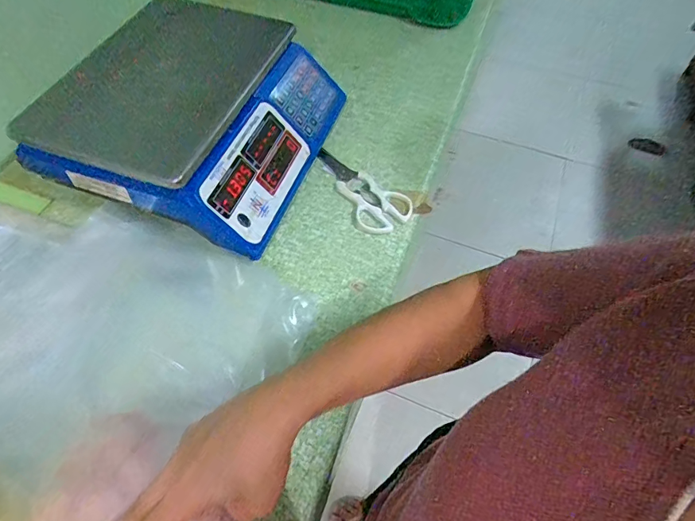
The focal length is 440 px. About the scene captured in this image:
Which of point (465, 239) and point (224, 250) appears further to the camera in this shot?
point (465, 239)

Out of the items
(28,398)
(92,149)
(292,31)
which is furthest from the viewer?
(292,31)

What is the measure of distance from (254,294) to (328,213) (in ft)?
0.55

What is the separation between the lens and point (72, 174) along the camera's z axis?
520 mm

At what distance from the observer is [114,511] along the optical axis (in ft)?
0.98

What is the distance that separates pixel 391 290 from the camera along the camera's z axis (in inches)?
21.76

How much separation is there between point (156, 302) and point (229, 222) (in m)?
0.12

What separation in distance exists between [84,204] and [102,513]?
42.6cm

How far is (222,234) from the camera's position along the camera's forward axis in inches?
20.85

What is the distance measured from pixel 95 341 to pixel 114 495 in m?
0.20

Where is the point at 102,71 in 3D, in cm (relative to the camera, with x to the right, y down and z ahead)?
(-32.2, -24.9, 56.6)

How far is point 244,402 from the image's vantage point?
11.36 inches

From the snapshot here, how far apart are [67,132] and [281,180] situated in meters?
0.26

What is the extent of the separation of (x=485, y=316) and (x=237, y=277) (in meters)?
0.31

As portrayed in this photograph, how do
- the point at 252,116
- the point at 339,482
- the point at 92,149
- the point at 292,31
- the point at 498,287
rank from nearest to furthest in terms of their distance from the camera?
the point at 498,287, the point at 92,149, the point at 252,116, the point at 292,31, the point at 339,482

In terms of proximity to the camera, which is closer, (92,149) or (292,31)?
(92,149)

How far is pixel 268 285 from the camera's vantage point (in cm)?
53.3

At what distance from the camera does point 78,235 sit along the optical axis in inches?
21.62

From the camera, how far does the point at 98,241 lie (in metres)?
0.54

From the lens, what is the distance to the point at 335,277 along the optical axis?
0.56 meters

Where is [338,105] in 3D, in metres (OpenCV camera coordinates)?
(-0.016, -0.258, 0.738)

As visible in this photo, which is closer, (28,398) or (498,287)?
(498,287)

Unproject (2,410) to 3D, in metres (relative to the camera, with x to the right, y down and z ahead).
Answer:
(-0.328, 0.143, 0.406)
